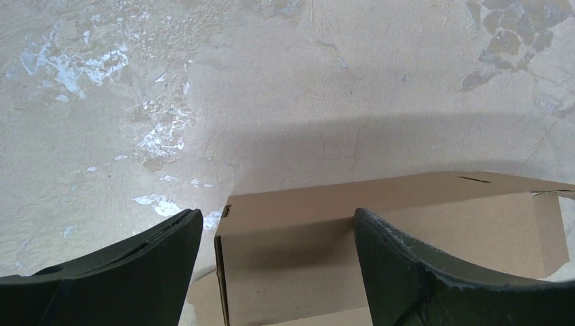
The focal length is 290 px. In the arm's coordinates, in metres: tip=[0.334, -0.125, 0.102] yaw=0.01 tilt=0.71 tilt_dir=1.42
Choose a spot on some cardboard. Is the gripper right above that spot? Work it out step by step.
Cardboard: at (482, 214)
Going straight down, the gripper lands at: (276, 215)
Error right in the image ≈ 0.111 m
Error up in the image ≈ -0.001 m
Image right, in the arm's axes = (cos(yaw), sin(yaw)) = (cos(0.01), sin(0.01)) = (1.000, 0.010)
Image up, in the arm's axes = (-sin(yaw), cos(yaw)) = (-0.010, 1.000)
Move = error right * image right + error up * image up = 0.111 * (1.000, 0.010) + (-0.001) * (-0.010, 1.000) = (0.111, 0.000) m
Goal = tip + move = (0.334, -0.125) + (0.111, 0.000) = (0.445, -0.125) m
Distance to move = sqrt(0.111^2 + 0.000^2) = 0.111 m
Lined up (within 0.02 m)? 0.111 >= 0.02, so no
